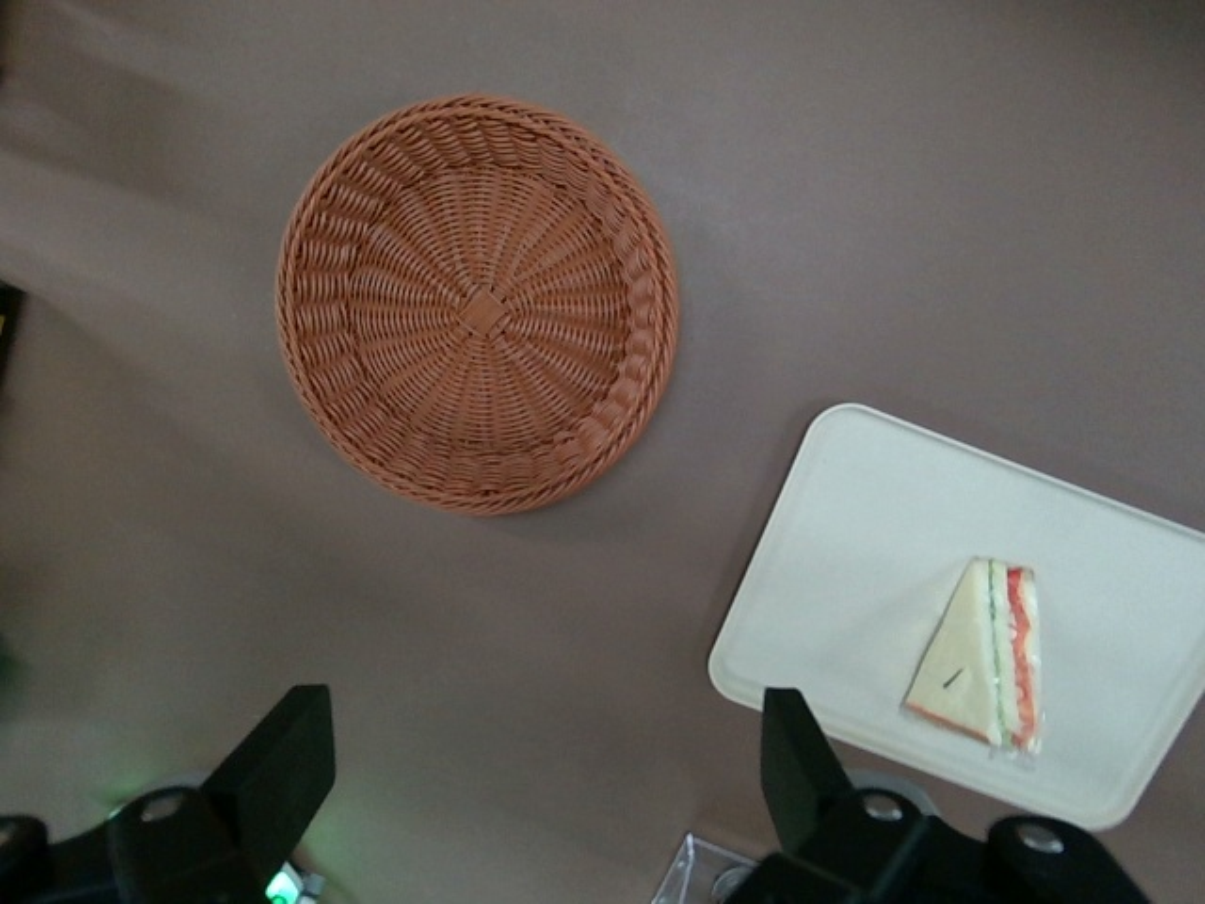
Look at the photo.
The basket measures 291 mm across.
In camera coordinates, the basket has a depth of 547 mm.
